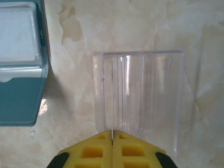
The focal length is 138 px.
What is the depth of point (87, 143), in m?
0.072
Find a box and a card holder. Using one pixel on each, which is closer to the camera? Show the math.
Box: pixel (140, 91), depth ≈ 17.8 cm
Card holder: pixel (21, 101), depth ≈ 15.1 cm
Compare the depths: 15.1 < 17.8
Closer to the camera: card holder
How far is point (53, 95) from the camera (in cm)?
18.5
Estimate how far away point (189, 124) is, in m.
0.185
